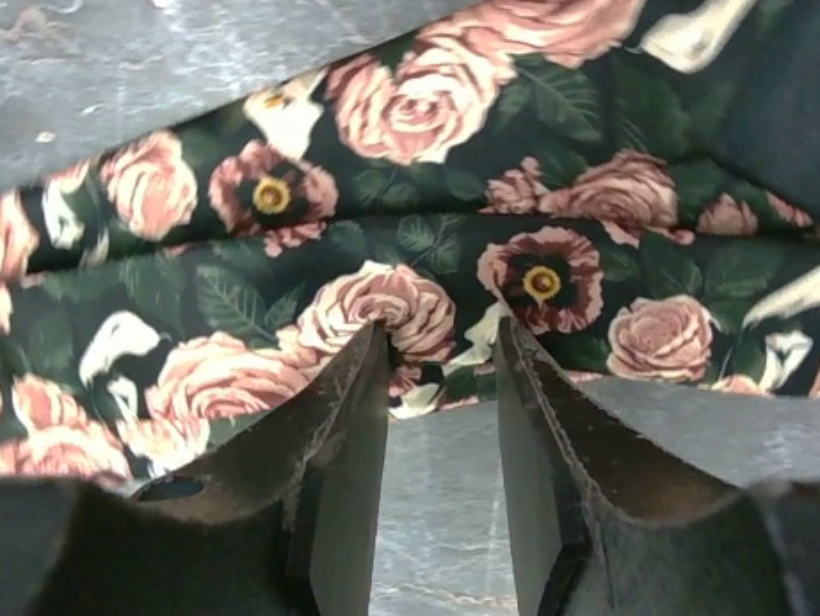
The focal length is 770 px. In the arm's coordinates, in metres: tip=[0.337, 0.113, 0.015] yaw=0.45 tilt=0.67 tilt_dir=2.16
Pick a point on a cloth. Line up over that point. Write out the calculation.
Cloth: at (701, 159)
Spot straight below the gripper: (442, 340)
Error right in the image ≈ 0.048 m
Error up in the image ≈ 0.035 m
Image right, in the arm's axes = (cos(yaw), sin(yaw)) = (cos(0.45), sin(0.45)) = (0.900, 0.435)
Image up, in the arm's axes = (-sin(yaw), cos(yaw)) = (-0.435, 0.900)
Move = error right × image right + error up × image up = 0.048 × (0.900, 0.435) + 0.035 × (-0.435, 0.900) = (0.028, 0.052) m
Goal = tip + move = (0.337, 0.113) + (0.028, 0.052) = (0.365, 0.165) m
Distance to move = √(0.028² + 0.052²) = 0.059 m
Lined up before moving (within 0.02 m)? 0.059 ≥ 0.02, so no
